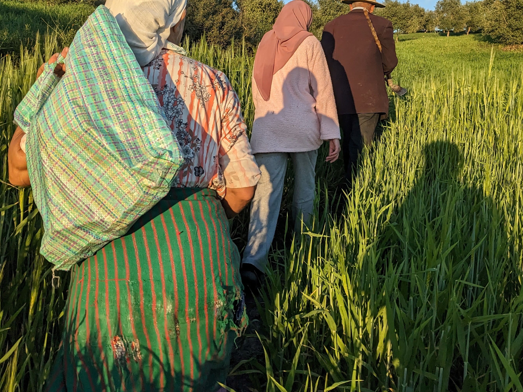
Q: Does the width of the green plaid sack at column 94, row 143 exceed 30 cm? Write 1 for yes and 0 for no.
A: 1
Q: In this image, is the girl with pink hijab at column 288, row 127 narrower than 20 cm? Write 1 for yes and 0 for no.
A: 0
Q: How far back from the lens is the dark trousers at column 356, row 137 in centimeters?
A: Looks like 410 cm.
Q: How far back from the lens is the girl with pink hijab at column 288, row 127 in centimeters?
A: Roughly 305 cm from the viewpoint.
Q: Could you tell me how long the girl with pink hijab at column 288, row 127 is in the real world in centimeters?
A: Around 152 cm, longest side.
Q: In this picture, how far from the camera is the floral striped blouse at column 203, row 122 in centimeters?
A: Depth: 182 cm.
Q: I need the actual distance from the dark trousers at column 356, row 137 to the man in straw hat at column 360, row 71, not the on-screen one. [centimeters]
A: About 46 cm apart.
